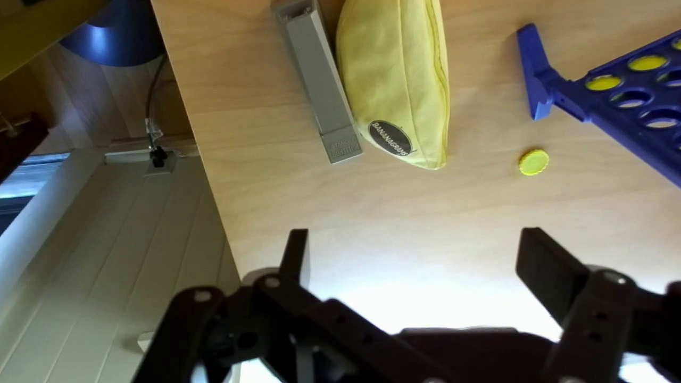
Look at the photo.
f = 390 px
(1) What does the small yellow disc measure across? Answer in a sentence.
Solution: The estimated width of the small yellow disc is 34 millimetres.
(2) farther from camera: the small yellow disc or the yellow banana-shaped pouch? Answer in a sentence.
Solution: Measured from the camera, the farther of the small yellow disc and the yellow banana-shaped pouch is the small yellow disc.
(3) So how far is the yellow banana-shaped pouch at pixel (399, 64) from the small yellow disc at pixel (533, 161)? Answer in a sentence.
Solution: The distance of the yellow banana-shaped pouch from the small yellow disc is about 223 millimetres.
